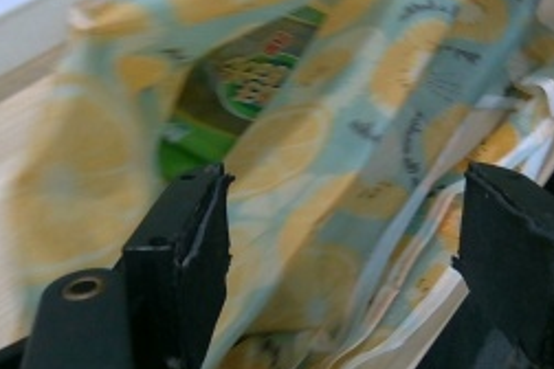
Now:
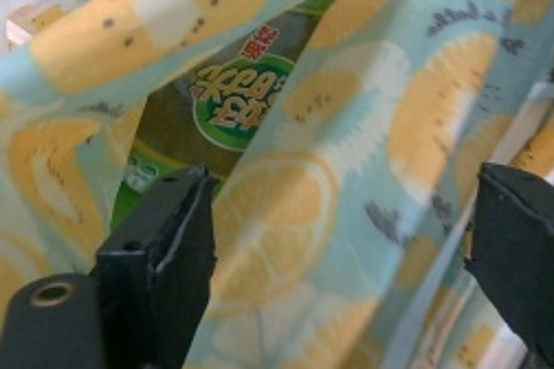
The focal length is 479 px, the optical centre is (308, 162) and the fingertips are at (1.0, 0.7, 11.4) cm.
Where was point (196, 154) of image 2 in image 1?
[220, 120]
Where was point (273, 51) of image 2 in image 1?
[285, 51]
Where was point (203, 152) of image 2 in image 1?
[225, 119]
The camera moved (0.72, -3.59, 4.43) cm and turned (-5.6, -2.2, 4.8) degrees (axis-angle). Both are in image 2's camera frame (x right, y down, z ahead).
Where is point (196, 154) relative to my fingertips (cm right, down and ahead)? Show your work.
Same point in image 1: (220, 120)
Lens distortion: small
Without the rotation = (220, 120) rotated by (5.6, 2.2, -4.8) degrees = (233, 80)
Disparity in y = 80 − 154 = -74 px
Pixels from centre = 80 − 162 = -82 px
Depth = (focal length × move down − pixels from centre × move ahead) ÷ disparity = (479 × (-3.59) − (-82) × 4.43) ÷ (-74) = (-1719.61 − (-363.26)) ÷ (-74) = -1356.35 ÷ (-74) = 18.3 cm
Right of the camera = (x − centre x) × depth ÷ focal length = (196 − 308) × 18.3 ÷ 479 = -4.3 cm
Down from the camera = (y − centre y) × depth ÷ focal length = (154 − 162) × 18.3 ÷ 479 = -0.3 cm
Offset = (right, down, depth) − fingertips = (-4.3, -0.3, 18.3) − (1.0, 0.7, 11.4) = (-5.3, -1.0, 6.9) cm
Is that point where the fingertips would close? no
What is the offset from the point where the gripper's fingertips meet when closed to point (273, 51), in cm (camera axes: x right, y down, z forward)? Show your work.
Same point in image 1: (285, 51)
Lens distortion: small
Without the rotation = (285, 51) rotated by (5.6, 2.2, -4.8) degrees = (292, 2)
Disparity in y = 2 − 51 = -49 px
Pixels from centre = 2 − 162 = -160 px
Depth = (focal length × move down − pixels from centre × move ahead) ÷ disparity = (479 × (-3.59) − (-160) × 4.43) ÷ (-49) = (-1719.61 − (-708.8)) ÷ (-49) = -1010.81 ÷ (-49) = 20.6 cm
Right of the camera = (x − centre x) × depth ÷ focal length = (273 − 308) × 20.6 ÷ 479 = -1.5 cm
Down from the camera = (y − centre y) × depth ÷ focal length = (51 − 162) × 20.6 ÷ 479 = -4.8 cm
Offset = (right, down, depth) − fingertips = (-1.5, -4.8, 20.6) − (1.0, 0.7, 11.4) = (-2.5, -5.5, 9.2) cm
Is that point where the fingertips would close? no
